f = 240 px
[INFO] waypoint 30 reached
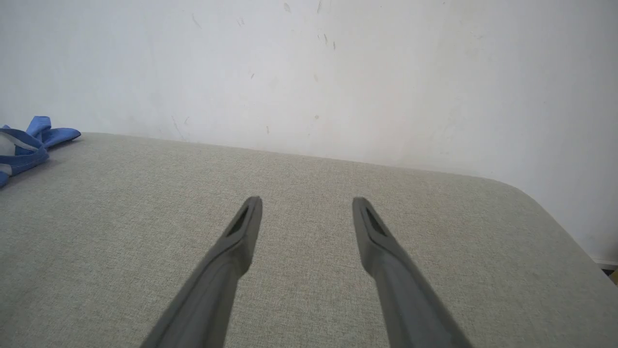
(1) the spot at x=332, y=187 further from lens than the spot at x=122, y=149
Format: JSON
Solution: {"value": false}
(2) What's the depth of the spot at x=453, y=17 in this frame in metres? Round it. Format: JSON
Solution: {"value_m": 0.41}
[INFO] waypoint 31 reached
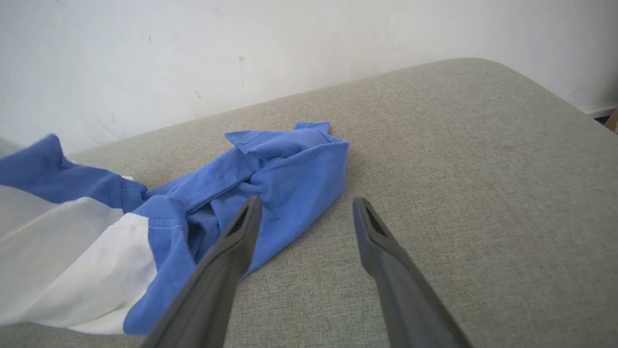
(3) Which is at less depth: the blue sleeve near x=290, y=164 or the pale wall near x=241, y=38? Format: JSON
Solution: {"value": "blue sleeve"}
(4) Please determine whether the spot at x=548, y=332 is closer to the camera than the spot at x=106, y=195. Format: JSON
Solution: {"value": true}
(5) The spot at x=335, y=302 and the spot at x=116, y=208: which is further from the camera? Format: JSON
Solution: {"value": "spot at x=116, y=208"}
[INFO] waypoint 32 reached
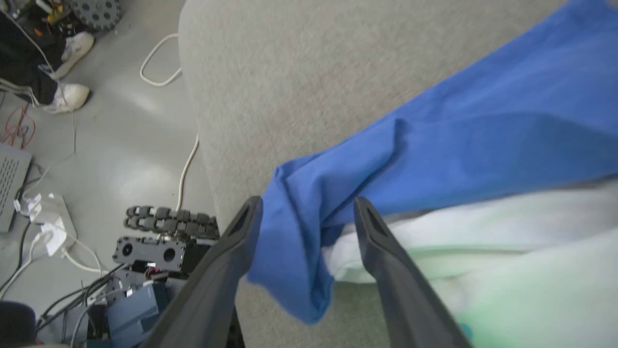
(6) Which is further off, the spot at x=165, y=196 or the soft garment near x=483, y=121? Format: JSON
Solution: {"value": "spot at x=165, y=196"}
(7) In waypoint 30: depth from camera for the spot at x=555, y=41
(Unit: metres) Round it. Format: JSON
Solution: {"value_m": 0.40}
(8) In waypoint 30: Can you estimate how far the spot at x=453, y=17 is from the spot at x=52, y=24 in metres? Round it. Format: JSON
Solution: {"value_m": 0.91}
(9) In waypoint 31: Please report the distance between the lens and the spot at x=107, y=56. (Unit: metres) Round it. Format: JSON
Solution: {"value_m": 0.46}
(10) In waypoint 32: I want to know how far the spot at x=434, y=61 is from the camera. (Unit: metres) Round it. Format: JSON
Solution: {"value_m": 0.16}
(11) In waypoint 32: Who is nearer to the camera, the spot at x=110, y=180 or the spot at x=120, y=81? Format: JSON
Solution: {"value": "spot at x=110, y=180"}
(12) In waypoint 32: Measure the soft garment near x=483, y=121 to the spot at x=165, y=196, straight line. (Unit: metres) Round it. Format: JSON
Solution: {"value_m": 0.83}
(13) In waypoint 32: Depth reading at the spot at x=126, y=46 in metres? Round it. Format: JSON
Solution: {"value_m": 1.15}
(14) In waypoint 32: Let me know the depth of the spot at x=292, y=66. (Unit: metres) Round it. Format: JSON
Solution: {"value_m": 0.21}
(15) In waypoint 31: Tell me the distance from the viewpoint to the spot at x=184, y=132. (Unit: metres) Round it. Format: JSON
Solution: {"value_m": 0.39}
